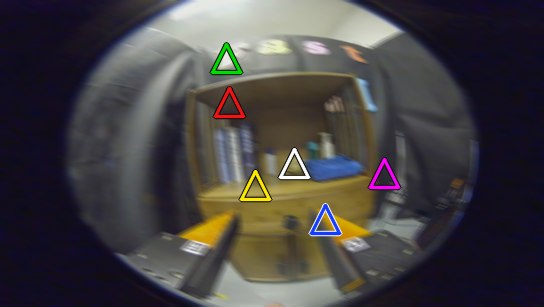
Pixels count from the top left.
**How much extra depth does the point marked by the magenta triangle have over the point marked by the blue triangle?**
0.656 metres

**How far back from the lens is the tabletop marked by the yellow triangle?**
0.464 metres

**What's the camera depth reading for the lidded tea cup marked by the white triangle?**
0.599 metres

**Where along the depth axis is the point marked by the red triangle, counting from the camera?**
0.505 metres

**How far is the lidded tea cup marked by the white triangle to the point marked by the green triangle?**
1.041 metres

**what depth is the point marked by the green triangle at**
0.755 metres

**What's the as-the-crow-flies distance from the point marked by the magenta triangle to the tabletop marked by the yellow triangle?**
0.908 metres

